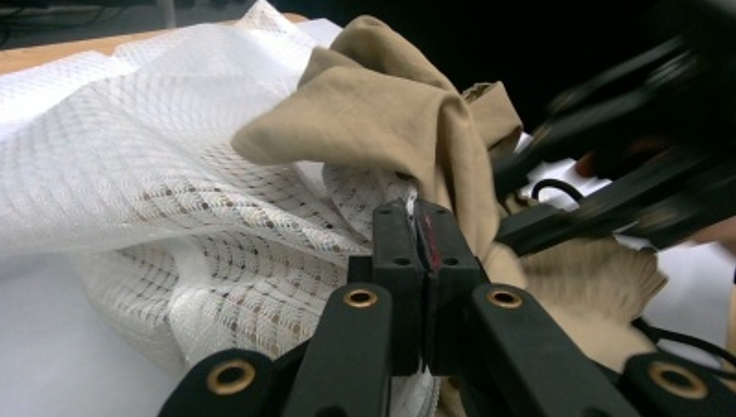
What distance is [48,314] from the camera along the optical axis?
0.607ft

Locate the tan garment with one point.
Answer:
[384, 93]

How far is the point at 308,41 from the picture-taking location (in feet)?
1.461

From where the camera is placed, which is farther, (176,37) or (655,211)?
(176,37)

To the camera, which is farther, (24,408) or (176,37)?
(176,37)

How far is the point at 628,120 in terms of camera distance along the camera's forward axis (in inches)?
7.06

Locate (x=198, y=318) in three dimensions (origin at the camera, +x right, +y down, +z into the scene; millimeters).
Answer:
(-58, 38, 136)

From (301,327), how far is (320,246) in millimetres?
26

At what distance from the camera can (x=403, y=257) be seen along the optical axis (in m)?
0.082

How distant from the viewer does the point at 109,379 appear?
172mm

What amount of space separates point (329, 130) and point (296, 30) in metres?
0.361

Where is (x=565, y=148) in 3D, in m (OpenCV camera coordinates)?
(0.094, -0.029, 0.191)

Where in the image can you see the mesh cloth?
(117, 148)

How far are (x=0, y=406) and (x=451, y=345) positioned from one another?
186 millimetres

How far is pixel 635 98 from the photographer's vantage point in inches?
6.91

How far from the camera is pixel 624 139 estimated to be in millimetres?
188

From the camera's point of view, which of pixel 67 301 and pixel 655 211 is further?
pixel 67 301

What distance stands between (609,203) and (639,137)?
5.6 cm

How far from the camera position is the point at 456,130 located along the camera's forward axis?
0.503 feet
